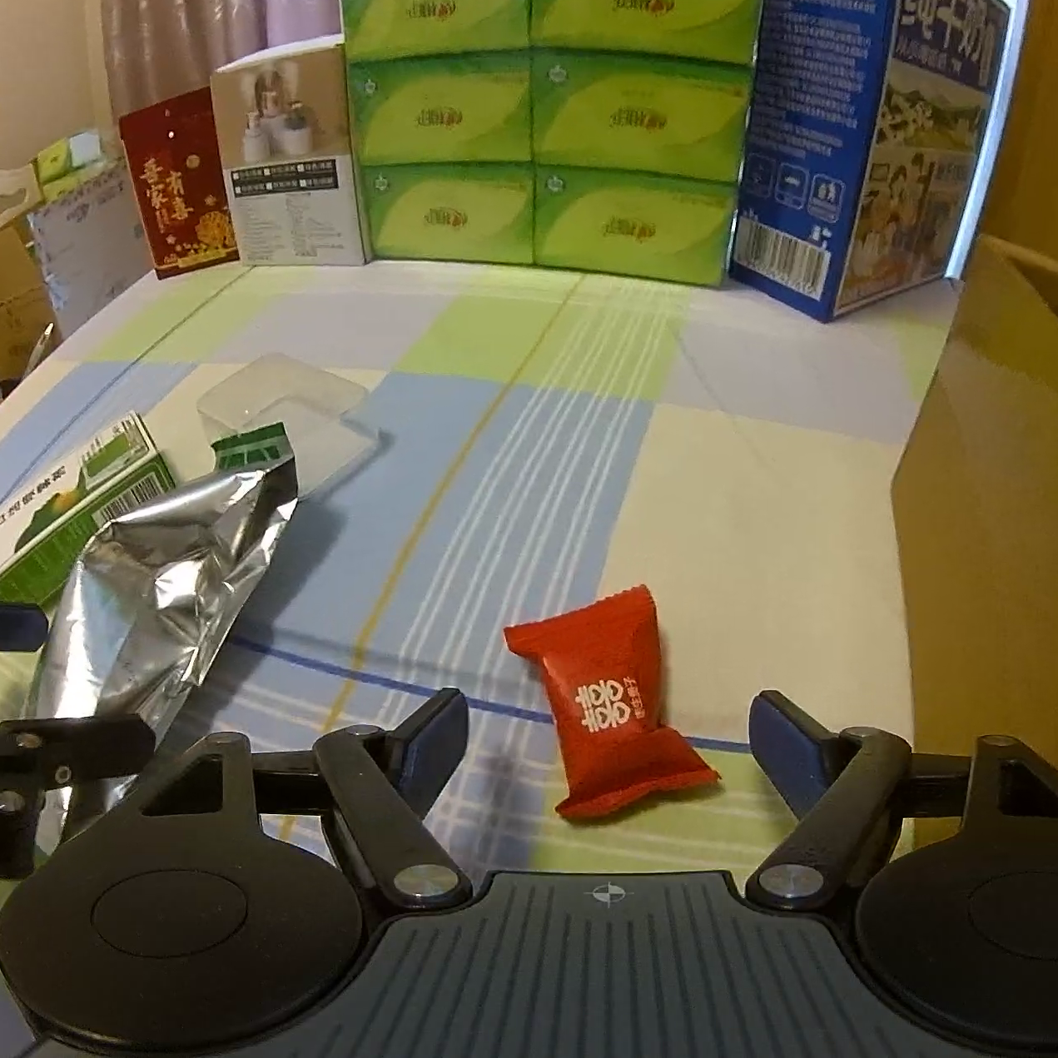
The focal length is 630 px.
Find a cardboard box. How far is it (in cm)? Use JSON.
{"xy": [875, 79], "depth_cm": 25.0}
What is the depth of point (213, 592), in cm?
19.1
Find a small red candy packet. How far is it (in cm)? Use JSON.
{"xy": [598, 653], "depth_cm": 18.2}
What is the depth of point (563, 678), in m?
0.176
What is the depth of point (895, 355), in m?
0.356
